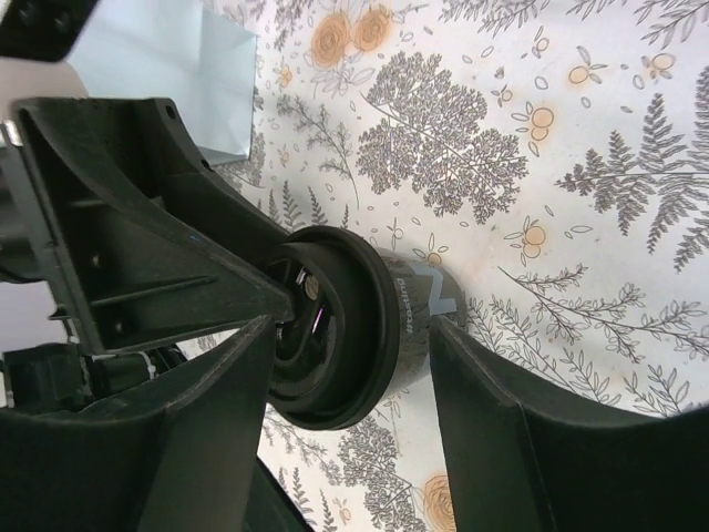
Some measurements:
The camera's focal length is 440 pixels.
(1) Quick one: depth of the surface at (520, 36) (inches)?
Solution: around 9 in
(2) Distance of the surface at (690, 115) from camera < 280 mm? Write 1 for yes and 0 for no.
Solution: 1
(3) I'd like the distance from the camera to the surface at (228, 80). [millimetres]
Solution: around 366 mm
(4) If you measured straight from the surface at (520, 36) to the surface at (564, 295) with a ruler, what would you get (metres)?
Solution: around 0.14 m
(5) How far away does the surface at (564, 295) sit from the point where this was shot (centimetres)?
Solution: around 21 cm
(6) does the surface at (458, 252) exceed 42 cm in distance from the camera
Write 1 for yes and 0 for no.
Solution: 0
